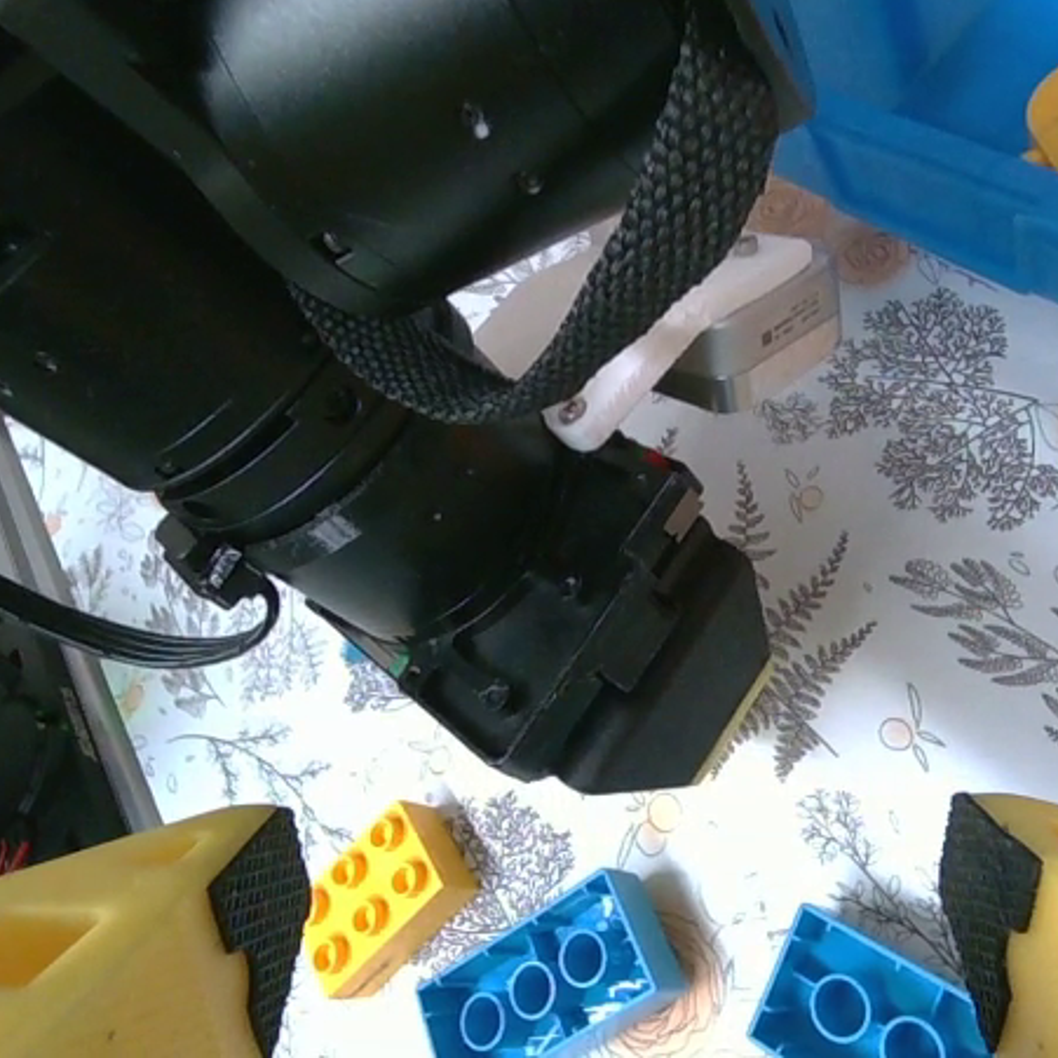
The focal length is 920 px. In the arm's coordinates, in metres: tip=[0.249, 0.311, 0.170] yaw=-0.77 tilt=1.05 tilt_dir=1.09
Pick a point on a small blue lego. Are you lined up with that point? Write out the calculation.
Small blue lego: pixel (843, 998)
Spot straight below the gripper: (899, 940)
Gap right in the image ≈ -0.014 m
Gap up in the image ≈ -0.010 m
Image right, in the arm's axes = (cos(yaw), sin(yaw)) = (cos(-0.77), sin(-0.77)) = (0.718, -0.696)
Image up, in the arm's axes = (-sin(yaw), cos(yaw)) = (0.696, 0.718)
Move = gap right * image right + gap up * image up = -0.014 * (0.718, -0.696) + (-0.010) * (0.696, 0.718) = (-0.017, 0.003) m
Goal = tip + move = (0.249, 0.311) + (-0.017, 0.003) = (0.232, 0.314) m
Distance to move = sqrt((-0.017)^2 + 0.003^2) = 0.017 m
Lined up (within 0.02 m)? 0.017 < 0.02, so yes
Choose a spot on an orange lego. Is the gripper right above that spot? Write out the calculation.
Orange lego: pixel (399, 883)
Spot straight below the gripper: (899, 940)
Gap right in the image ≈ -0.136 m
Gap up in the image ≈ 0.023 m
Image right, in the arm's axes = (cos(yaw), sin(yaw)) = (cos(-0.77), sin(-0.77)) = (0.718, -0.696)
Image up, in the arm's axes = (-sin(yaw), cos(yaw)) = (0.696, 0.718)
Move = gap right * image right + gap up * image up = -0.136 * (0.718, -0.696) + 0.023 * (0.696, 0.718) = (-0.082, 0.111) m
Goal = tip + move = (0.249, 0.311) + (-0.082, 0.111) = (0.167, 0.422) m
Distance to move = sqrt((-0.082)^2 + 0.111^2) = 0.138 m
Lined up (within 0.02 m)? 0.138 >= 0.02, so no
